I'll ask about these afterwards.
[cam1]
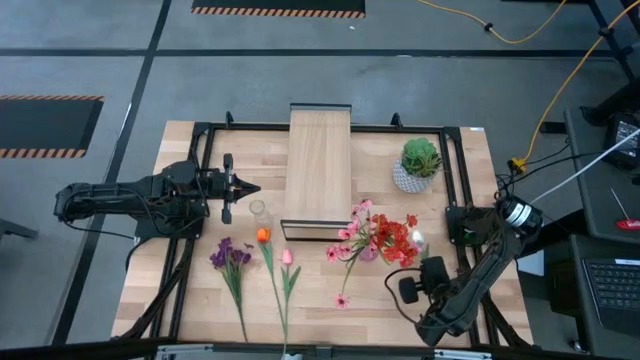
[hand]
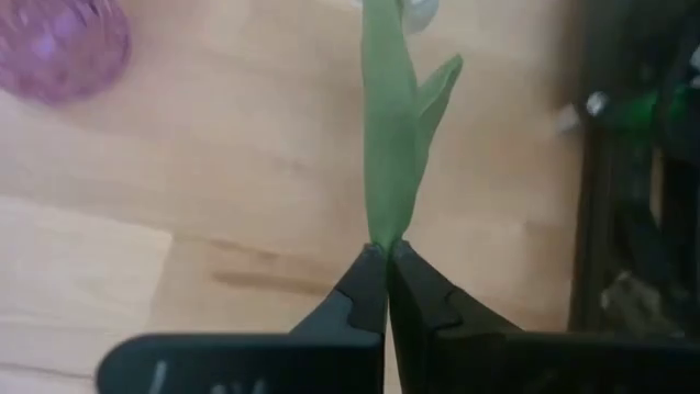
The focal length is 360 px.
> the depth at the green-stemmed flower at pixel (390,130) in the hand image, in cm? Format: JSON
{"value_cm": 11.5}
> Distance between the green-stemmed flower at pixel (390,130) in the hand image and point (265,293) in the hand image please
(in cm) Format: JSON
{"value_cm": 10.3}
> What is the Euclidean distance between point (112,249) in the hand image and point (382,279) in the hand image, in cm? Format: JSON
{"value_cm": 14.6}
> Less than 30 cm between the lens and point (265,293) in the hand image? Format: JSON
{"value": true}
